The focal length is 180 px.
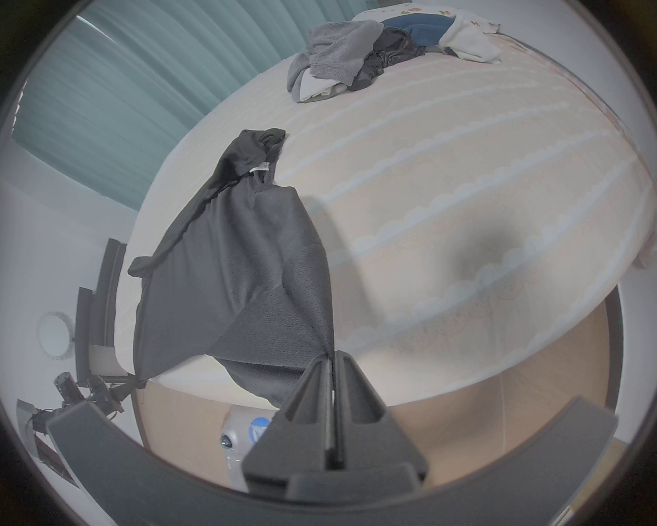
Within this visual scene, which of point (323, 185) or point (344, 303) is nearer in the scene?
point (344, 303)

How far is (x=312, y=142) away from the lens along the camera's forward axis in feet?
0.763

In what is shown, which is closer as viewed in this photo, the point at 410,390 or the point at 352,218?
the point at 410,390

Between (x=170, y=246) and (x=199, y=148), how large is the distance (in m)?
0.454

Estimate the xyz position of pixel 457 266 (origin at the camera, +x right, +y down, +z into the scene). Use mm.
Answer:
(106, 2, 125)

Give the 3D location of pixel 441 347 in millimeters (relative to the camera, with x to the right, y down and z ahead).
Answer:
(88, 65, 115)

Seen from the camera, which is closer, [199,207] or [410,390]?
[410,390]

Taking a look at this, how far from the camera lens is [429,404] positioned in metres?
0.108

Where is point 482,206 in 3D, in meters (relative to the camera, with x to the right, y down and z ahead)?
(0.141, -0.052, 0.125)

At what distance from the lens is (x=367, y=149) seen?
19.2 cm

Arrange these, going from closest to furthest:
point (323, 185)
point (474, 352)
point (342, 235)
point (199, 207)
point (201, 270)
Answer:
point (474, 352) → point (342, 235) → point (323, 185) → point (201, 270) → point (199, 207)

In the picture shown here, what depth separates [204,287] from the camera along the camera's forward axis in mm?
217

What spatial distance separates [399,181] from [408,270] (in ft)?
0.305

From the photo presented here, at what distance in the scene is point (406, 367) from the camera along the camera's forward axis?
121mm

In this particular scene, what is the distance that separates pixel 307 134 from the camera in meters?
0.244

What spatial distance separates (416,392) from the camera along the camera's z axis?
0.375 ft

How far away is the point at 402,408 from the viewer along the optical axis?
116mm

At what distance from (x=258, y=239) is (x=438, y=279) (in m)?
0.187

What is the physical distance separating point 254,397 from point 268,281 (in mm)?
136

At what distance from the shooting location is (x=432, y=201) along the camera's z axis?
0.479 feet

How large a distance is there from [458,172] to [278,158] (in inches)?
9.80

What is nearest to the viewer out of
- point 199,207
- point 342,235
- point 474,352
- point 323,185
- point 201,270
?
point 474,352

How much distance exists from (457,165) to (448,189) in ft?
0.116
